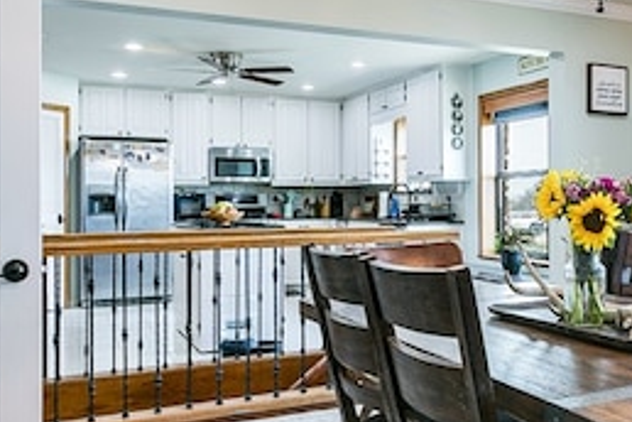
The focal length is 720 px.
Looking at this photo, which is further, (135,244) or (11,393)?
(135,244)

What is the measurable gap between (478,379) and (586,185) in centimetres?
74

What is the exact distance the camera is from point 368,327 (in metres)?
1.67

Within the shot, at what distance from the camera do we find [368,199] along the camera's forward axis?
345 inches

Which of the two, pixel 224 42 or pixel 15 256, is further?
pixel 224 42

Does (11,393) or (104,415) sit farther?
(104,415)

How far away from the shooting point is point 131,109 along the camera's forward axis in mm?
8086

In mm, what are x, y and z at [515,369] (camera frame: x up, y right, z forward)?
(-346, 442, 1543)

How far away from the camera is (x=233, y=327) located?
6.15m

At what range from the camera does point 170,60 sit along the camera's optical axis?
6.67 metres

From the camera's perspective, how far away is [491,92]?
621 centimetres

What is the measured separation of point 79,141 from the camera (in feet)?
25.4

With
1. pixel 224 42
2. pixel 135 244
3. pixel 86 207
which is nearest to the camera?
pixel 135 244

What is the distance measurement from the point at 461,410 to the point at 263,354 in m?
4.45

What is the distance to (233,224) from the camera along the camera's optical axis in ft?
23.2

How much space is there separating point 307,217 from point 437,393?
7.85 meters

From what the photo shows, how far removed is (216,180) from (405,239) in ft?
15.1

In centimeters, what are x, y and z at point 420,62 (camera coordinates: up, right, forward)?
(136, 97, 644)

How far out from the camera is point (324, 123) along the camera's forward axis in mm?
8848

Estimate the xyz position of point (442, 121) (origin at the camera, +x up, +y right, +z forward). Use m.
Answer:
(0.84, 1.19, 6.56)

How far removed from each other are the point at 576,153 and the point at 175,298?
398 cm

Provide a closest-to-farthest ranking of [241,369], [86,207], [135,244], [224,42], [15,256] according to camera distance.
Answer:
[15,256], [135,244], [241,369], [224,42], [86,207]

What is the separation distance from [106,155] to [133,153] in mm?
271
